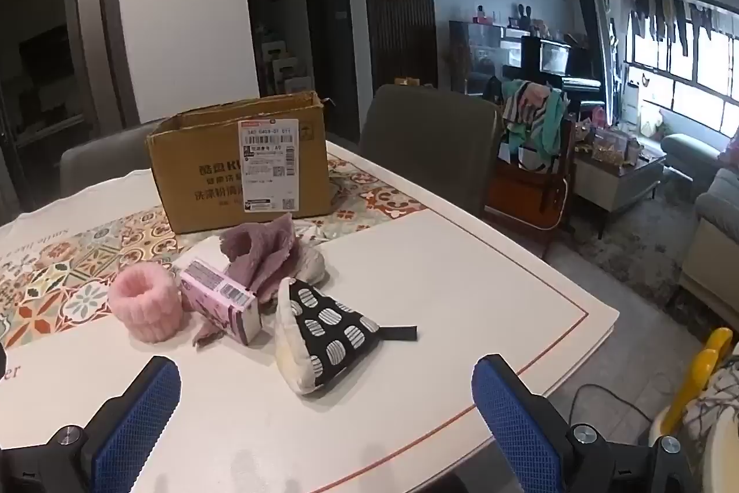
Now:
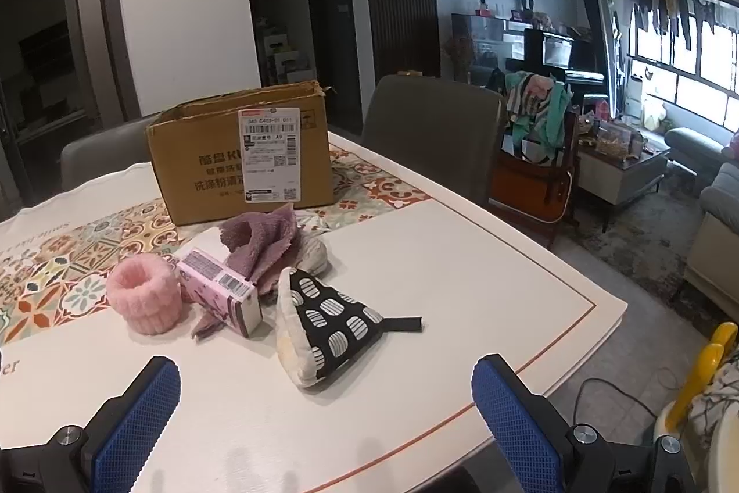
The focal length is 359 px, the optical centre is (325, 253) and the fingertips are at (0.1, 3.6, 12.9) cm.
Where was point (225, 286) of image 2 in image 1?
[226, 296]
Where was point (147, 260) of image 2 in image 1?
[149, 269]
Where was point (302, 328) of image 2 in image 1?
[302, 338]
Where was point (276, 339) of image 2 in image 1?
[275, 348]
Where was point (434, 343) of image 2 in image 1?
[430, 350]
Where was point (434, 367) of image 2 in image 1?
[431, 373]
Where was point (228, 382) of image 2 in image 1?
[228, 389]
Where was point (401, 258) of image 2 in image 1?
[397, 268]
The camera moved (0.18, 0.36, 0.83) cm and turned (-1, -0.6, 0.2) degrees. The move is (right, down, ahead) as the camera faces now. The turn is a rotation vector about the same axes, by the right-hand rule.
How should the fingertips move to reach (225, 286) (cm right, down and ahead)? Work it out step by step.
Match in image 1: (226, 296)
Lens distortion: small
Without the rotation = (226, 296) rotated by (1, 0.6, -0.2) degrees = (230, 290)
Parallax in x = 230 − 225 = 5 px, too small to triangulate
Estimated depth ≈ 26.4 cm
Right of the camera ≈ -7.5 cm
Down from the camera ≈ 2.5 cm
Offset = (right, down, depth) − fingertips = (-7.5, 2.5, 26.4) − (0.1, 3.6, 12.9) = (-7.6, -1.1, 13.5) cm
Between the fingers? no
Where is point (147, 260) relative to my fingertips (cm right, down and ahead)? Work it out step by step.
Match in image 1: (149, 269)
Lens distortion: too large to triangulate
Estimated depth ≈ 31.9 cm
Right of the camera ≈ -17.3 cm
Down from the camera ≈ 0.6 cm
Offset = (right, down, depth) − fingertips = (-17.3, 0.6, 31.9) − (0.1, 3.6, 12.9) = (-17.4, -3.0, 19.0) cm
Between the fingers? no
